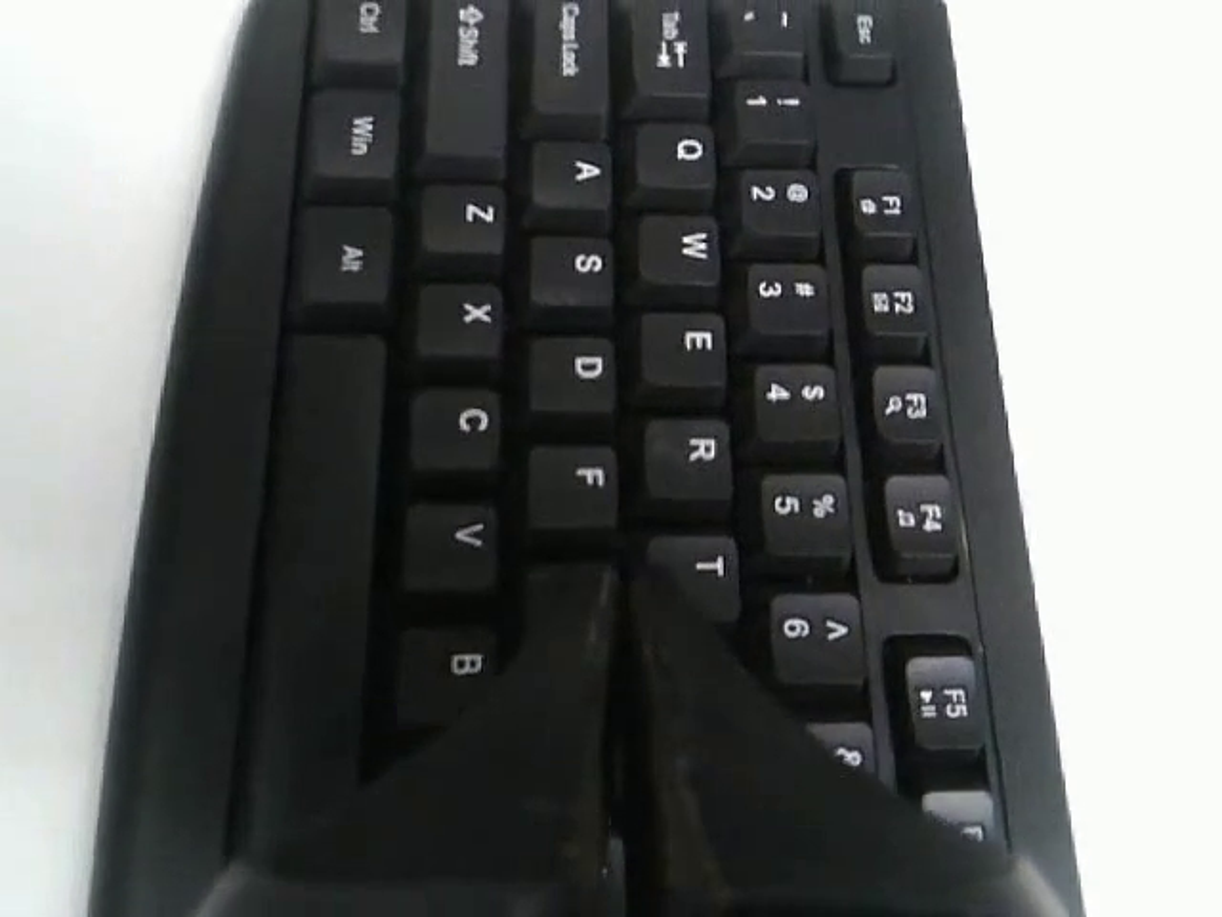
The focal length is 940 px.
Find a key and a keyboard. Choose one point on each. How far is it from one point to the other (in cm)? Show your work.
Key: pixel (354, 125), depth: about 16.8 cm
Keyboard: pixel (430, 686), depth: about 13.9 cm
Difference in the image plane: about 9.4 cm
Depth difference = 16.8 - 13.9 = 2.9 cm
Straight-line distance = sqrt(difference in the image plane^2 + depth difference^2) = sqrt(9.4^2 + 2.9^2) = 9.8 cm
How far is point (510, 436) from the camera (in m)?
0.15
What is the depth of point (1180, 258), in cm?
20.0
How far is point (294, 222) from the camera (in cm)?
16.5
